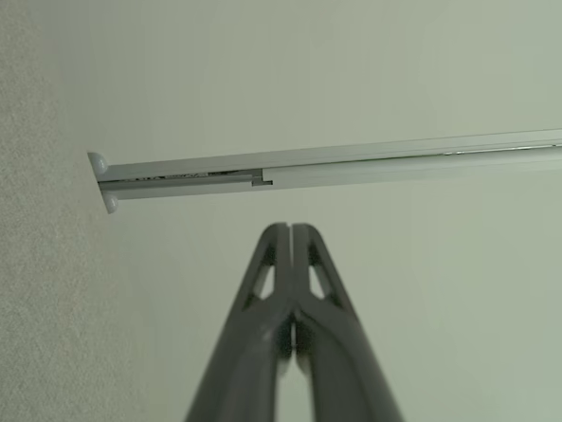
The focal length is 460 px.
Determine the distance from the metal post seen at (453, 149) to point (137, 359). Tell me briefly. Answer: roughly 57.9 cm
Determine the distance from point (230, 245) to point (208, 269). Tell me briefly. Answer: roughly 6.8 cm
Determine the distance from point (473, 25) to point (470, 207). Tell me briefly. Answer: roughly 31.3 cm
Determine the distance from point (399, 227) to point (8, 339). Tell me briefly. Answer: roughly 68.9 cm
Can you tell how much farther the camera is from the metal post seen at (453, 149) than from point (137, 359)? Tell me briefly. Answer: by 33.1 cm
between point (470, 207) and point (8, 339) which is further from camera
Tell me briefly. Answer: Farther: point (470, 207)
